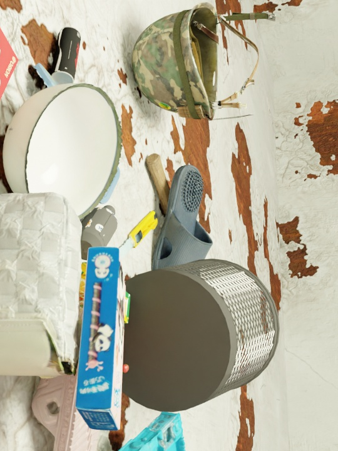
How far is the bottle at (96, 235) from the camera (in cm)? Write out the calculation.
Edge pixels: (112, 206), (82, 259)
Real size ≈ 8.2 cm
Size in pixels = √((112 − 82)² + (259 − 206)²) = 61 px
Focal length ≈ 570 px
Depth = focal length × real size / size in pixels = 570 × 8.2 / 61 = 76.6 cm
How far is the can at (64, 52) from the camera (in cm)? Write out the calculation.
Edge pixels: (70, 27), (60, 84)
Real size ≈ 7.7 cm
Size in pixels = √((70 − 60)² + (84 − 27)²) = 58 px
Depth = focal length × real size / size in pixels = 570 × 7.7 / 58 = 75.7 cm
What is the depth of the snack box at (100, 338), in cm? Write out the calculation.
Edge pixels: (106, 247), (97, 430)
Real size ≈ 17.4 cm
Size in pixels = √((106 − 97)² + (430 − 247)²) = 183 px
Depth = focal length × real size / size in pixels = 570 × 17.4 / 183 = 54.2 cm
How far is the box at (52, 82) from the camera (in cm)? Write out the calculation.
Edge pixels: (40, 63), (107, 202)
Real size ≈ 20.4 cm
Size in pixels = √((107 − 40)² + (202 − 63)²) = 154 px
Depth = focal length × real size / size in pixels = 570 × 20.4 / 154 = 75.5 cm
